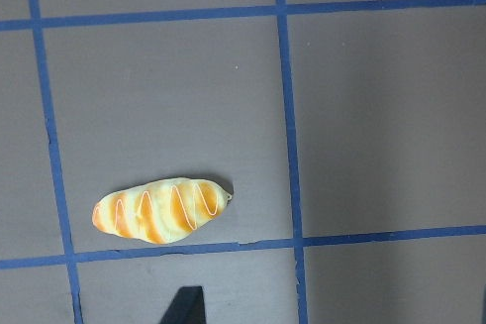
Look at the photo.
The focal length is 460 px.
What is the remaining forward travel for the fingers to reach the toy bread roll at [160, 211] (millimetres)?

Approx. 278 millimetres

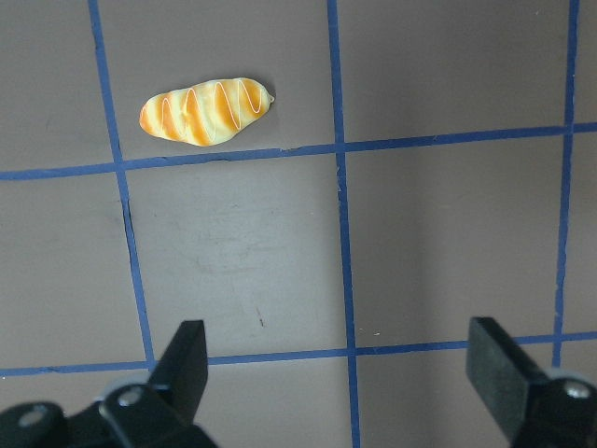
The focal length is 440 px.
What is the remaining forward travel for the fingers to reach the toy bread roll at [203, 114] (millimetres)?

Approx. 287 millimetres

